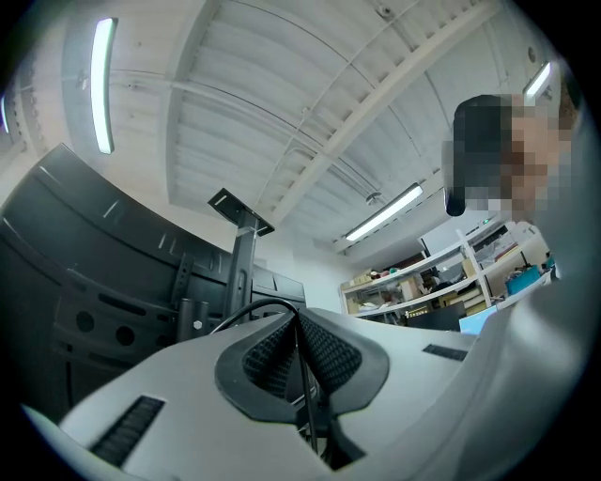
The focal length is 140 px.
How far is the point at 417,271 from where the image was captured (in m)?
1.863

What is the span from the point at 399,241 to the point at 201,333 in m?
3.280

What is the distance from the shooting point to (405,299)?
1.850 m

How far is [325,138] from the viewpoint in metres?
1.303

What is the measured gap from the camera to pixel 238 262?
364mm

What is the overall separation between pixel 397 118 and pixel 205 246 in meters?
1.958

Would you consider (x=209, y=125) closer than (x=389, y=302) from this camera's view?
Yes

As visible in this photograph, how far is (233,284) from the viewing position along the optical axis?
32.4 centimetres

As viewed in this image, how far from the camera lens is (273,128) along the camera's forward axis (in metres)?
1.170

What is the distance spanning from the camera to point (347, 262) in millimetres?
3455

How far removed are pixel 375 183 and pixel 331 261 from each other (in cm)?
177.4

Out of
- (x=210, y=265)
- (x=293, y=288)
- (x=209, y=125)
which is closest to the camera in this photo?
(x=210, y=265)

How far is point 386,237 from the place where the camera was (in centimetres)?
278.6

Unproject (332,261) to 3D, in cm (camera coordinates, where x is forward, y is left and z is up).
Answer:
(301.4, -75.6, -55.1)

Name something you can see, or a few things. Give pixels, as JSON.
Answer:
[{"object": "cable", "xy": [305, 390]}]

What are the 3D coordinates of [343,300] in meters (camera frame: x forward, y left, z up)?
(2.499, -0.856, -1.214)

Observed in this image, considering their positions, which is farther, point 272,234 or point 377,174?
point 272,234

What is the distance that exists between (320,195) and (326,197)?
3.84 inches
